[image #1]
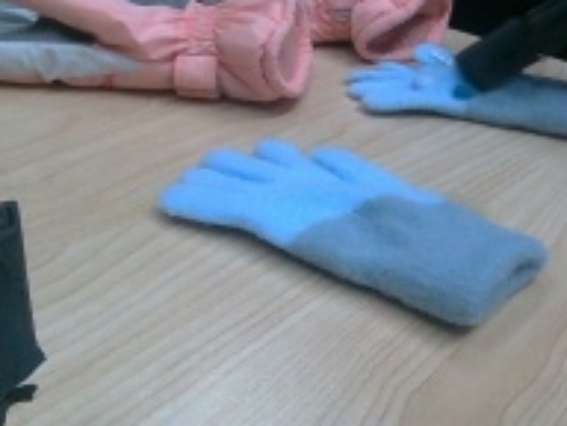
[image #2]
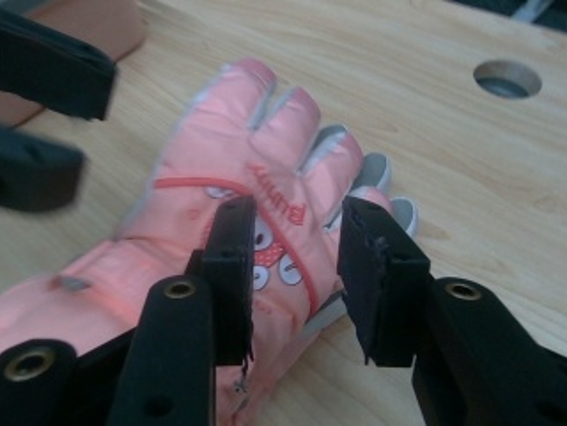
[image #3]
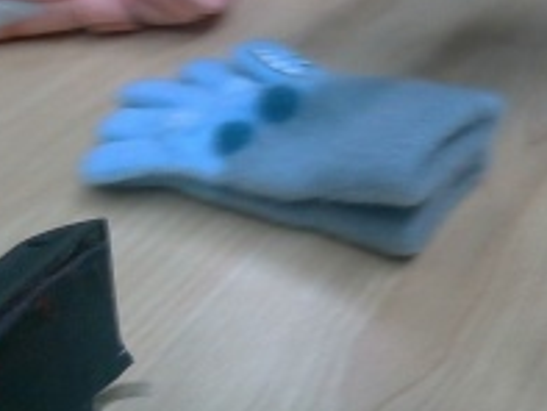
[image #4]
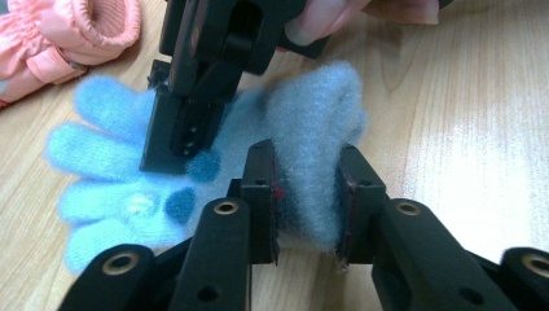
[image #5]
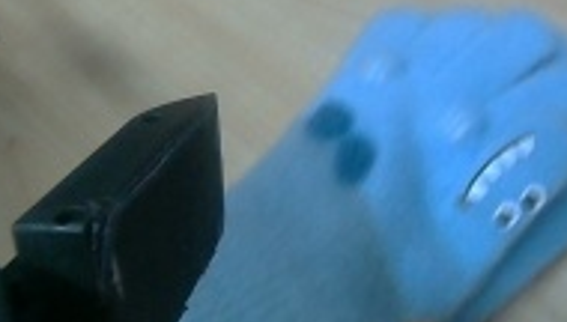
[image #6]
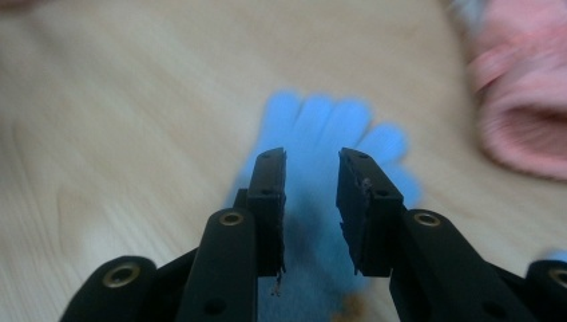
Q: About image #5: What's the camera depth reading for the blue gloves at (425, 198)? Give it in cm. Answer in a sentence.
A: Its depth is about 16.6 cm.
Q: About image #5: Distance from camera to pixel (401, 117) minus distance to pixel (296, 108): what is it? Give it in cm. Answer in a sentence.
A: That's about -3.7 cm.
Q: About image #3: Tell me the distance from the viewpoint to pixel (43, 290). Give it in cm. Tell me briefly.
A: 7.9 cm from the camera.
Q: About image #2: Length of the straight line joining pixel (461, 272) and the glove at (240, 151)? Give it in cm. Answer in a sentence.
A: My estimate is 14.7 cm.
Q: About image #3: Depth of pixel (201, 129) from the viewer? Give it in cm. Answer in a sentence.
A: Its depth is about 20.9 cm.
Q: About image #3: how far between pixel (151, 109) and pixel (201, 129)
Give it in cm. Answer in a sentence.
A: I get 2.7 cm.
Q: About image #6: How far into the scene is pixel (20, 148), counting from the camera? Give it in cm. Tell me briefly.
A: Close to 15.5 cm.
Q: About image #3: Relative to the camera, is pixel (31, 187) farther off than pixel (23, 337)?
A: Yes
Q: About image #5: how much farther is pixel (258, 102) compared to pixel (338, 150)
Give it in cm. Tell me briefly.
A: Just about 4.4 cm.
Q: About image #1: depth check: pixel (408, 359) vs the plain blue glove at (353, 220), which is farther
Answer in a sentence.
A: I think the plain blue glove at (353, 220).
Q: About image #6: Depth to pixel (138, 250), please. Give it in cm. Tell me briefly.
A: Close to 12.7 cm.
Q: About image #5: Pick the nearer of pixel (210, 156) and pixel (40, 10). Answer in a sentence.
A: Pixel (210, 156) is nearer the lens.
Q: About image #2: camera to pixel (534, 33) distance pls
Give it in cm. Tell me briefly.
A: 35.1 cm, roughly.
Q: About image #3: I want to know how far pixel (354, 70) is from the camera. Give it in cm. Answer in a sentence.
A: It's 25.9 cm away.
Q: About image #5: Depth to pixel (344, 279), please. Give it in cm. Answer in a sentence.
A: It's 16.2 cm away.
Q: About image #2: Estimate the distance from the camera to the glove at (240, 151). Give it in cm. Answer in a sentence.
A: It's about 15.8 cm away.
